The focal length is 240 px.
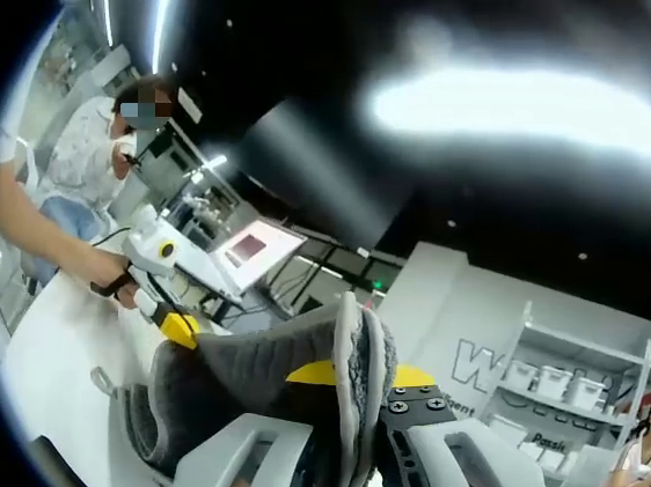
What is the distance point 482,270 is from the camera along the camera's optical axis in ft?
8.389

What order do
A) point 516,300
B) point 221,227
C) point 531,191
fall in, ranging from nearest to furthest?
1. point 531,191
2. point 516,300
3. point 221,227

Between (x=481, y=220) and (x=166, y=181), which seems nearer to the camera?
(x=481, y=220)

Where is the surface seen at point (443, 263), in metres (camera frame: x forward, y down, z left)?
(2.758, 0.242, -1.437)

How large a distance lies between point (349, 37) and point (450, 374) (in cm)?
337.6

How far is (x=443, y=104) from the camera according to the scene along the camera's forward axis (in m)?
1.418

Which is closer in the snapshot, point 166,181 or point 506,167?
point 506,167

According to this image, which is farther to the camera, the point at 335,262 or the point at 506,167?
the point at 335,262

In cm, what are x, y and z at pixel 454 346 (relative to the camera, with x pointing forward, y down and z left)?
(225.2, 114.6, -139.3)

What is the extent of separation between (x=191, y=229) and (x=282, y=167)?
16.878 feet

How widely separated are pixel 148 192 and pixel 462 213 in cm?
590.2

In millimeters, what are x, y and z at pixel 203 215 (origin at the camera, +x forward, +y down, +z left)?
(3741, -466, 2066)

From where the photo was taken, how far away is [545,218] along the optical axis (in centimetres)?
158.0

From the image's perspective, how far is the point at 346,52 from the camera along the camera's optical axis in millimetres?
1622

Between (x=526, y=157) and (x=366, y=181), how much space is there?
5.476 ft

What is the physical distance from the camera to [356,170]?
2.342ft

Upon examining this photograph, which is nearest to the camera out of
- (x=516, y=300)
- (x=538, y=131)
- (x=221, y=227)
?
(x=538, y=131)

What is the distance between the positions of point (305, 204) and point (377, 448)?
64.6 cm

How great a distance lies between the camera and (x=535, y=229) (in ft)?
5.729

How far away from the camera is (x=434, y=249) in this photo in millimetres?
2937

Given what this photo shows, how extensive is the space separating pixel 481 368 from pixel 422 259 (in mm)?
1551

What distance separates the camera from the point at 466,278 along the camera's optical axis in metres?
2.620

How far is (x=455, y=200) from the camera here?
7.499 ft
